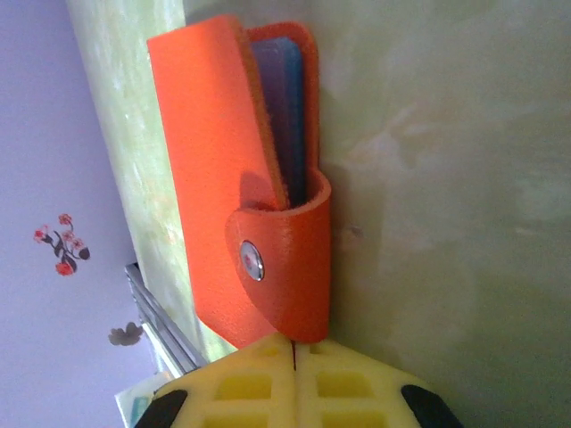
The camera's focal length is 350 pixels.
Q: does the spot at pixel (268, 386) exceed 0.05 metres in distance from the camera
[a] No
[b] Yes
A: [b] Yes
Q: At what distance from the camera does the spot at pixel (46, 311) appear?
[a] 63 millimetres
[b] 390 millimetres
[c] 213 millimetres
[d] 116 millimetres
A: [b] 390 millimetres
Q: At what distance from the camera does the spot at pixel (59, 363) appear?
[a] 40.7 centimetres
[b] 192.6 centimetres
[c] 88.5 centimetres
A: [a] 40.7 centimetres
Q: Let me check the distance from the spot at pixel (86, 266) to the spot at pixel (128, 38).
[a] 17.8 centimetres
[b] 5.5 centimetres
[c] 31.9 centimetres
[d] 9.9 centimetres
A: [c] 31.9 centimetres
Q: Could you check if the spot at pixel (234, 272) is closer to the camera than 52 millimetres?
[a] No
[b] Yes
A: [a] No
